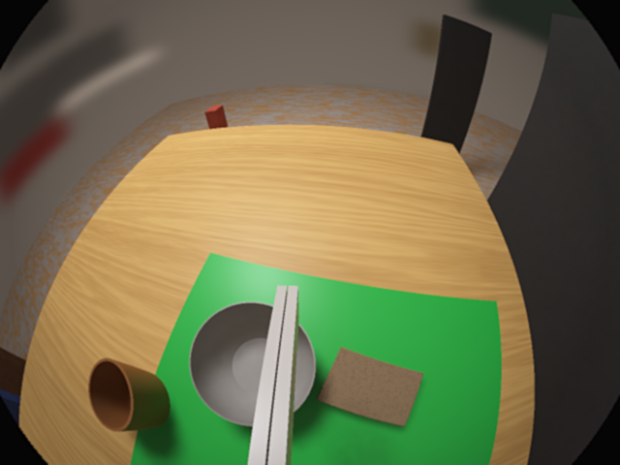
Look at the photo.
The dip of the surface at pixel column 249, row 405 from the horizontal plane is 48 degrees.
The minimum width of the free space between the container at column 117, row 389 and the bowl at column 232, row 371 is 6.6 centimeters.
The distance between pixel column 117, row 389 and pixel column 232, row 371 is 16.9 centimeters.
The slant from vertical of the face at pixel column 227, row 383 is 47 degrees.
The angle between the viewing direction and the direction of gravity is 39 degrees.
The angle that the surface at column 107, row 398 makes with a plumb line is 2 degrees.
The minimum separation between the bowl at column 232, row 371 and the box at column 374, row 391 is 1.7 centimeters.
